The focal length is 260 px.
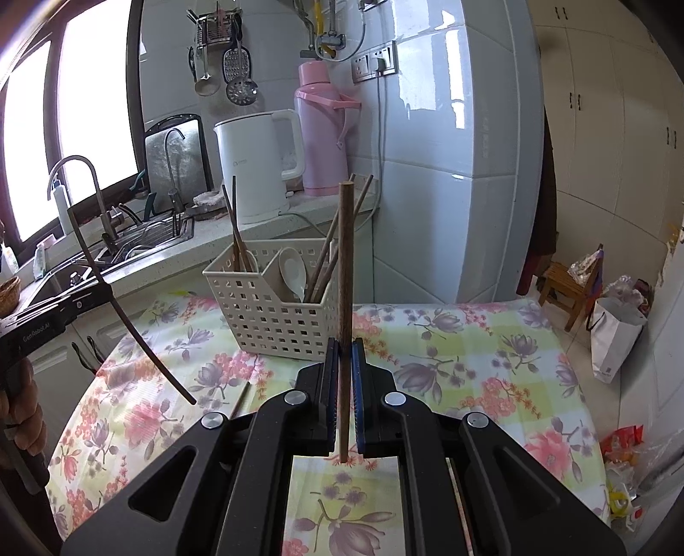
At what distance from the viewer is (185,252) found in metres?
0.496

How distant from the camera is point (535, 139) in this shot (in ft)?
1.341

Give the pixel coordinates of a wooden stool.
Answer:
(564, 282)

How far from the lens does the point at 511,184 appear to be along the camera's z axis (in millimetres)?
489

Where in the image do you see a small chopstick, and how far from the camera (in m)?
(241, 400), 0.304 m

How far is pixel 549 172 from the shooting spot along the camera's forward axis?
48.1 cm

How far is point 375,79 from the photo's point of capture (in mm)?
502

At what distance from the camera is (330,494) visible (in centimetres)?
20.2

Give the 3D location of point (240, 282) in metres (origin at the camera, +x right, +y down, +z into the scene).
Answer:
(-0.120, -0.001, 0.289)

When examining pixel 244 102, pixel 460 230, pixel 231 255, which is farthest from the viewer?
pixel 244 102

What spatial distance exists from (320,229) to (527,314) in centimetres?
50.9

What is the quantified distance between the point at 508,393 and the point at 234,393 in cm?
36.5

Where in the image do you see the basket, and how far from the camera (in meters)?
[273,316], 0.313 meters

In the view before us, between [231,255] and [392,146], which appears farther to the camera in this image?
[392,146]

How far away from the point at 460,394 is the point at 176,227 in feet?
2.301

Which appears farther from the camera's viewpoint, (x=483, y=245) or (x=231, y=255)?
(x=483, y=245)

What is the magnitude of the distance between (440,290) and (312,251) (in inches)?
15.15

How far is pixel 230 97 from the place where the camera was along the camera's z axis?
2.033ft

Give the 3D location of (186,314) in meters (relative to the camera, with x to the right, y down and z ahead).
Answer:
(-0.320, 0.064, 0.465)

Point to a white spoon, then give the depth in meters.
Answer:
[293, 269], 0.349 meters

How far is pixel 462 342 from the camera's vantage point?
357 mm
